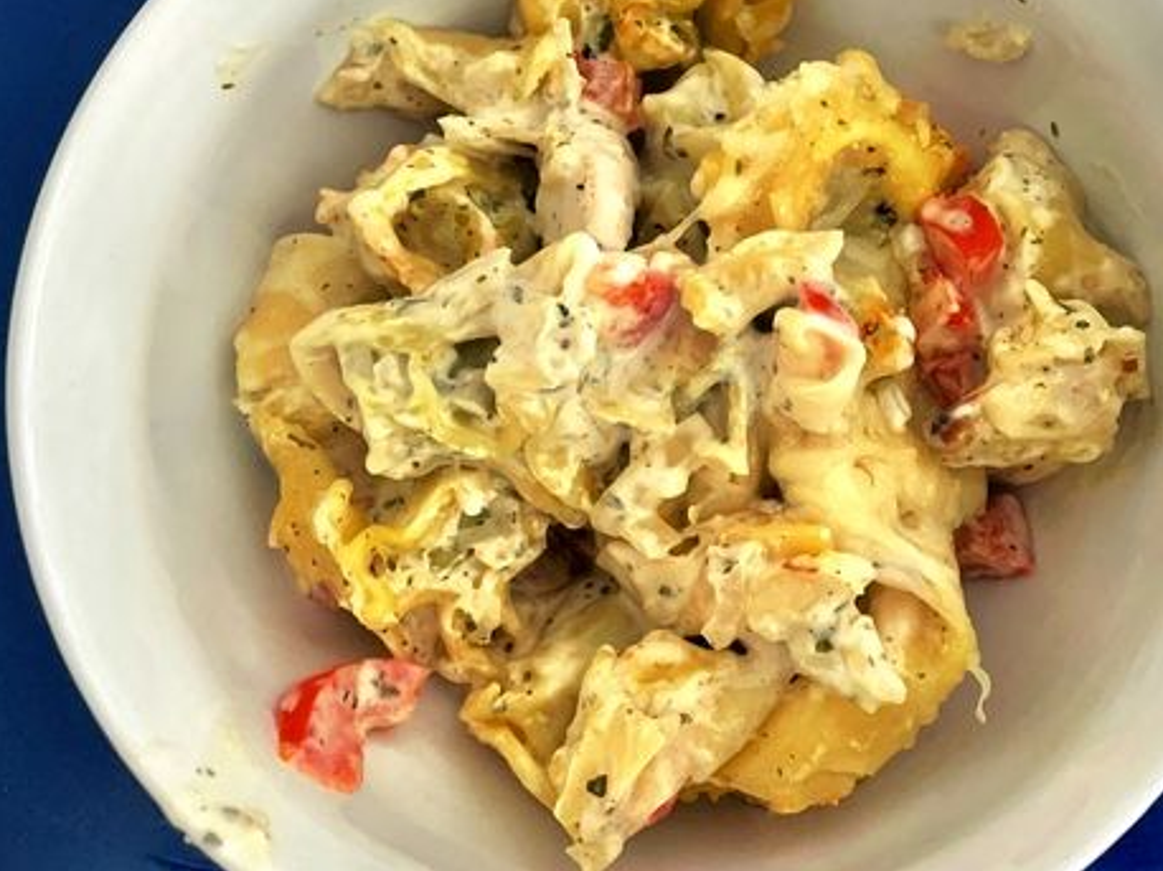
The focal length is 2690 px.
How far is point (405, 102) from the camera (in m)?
0.37
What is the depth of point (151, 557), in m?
0.35
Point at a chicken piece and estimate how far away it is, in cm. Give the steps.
Pixel: (1044, 392)
Edge pixels: (950, 465), (1128, 326)
Span in the image = √((1128 - 950)² + (465 - 326)²) = 226 px
Physical span ≈ 2.9 cm
Depth = focal length × physical span / span in the image = 2690 × 2.9 / 226 = 34.5 cm
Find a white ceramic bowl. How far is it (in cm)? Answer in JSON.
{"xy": [262, 166], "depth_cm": 36.6}
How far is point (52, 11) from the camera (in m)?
0.40
